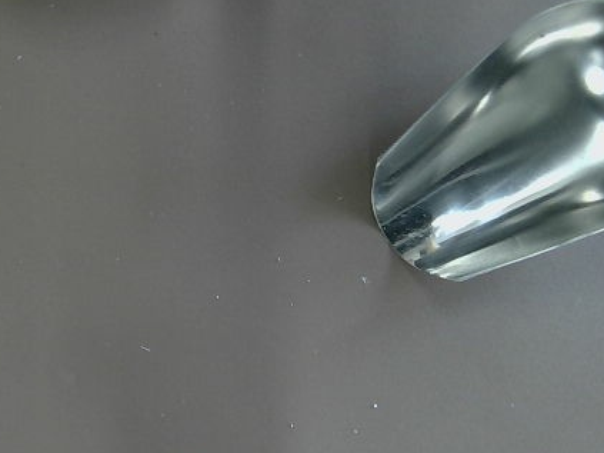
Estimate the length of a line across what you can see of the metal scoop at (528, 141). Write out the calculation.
Actual span: about 9.3 cm
Edge pixels: (495, 50), (567, 244)
Span in pixels = sqrt((567 - 495)^2 + (244 - 50)^2) = 207 px
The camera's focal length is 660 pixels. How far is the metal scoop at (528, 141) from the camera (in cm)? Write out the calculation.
Depth = focal length * actual span / span in pixels = 660 * 9.3 / 207 = 29.7 cm
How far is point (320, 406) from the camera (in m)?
0.33
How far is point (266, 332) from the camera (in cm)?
33.8
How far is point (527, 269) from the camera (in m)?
0.32
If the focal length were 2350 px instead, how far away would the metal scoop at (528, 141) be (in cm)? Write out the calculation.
Depth = focal length * actual span / span in pixels = 2350 * 9.3 / 207 = 105.6 cm
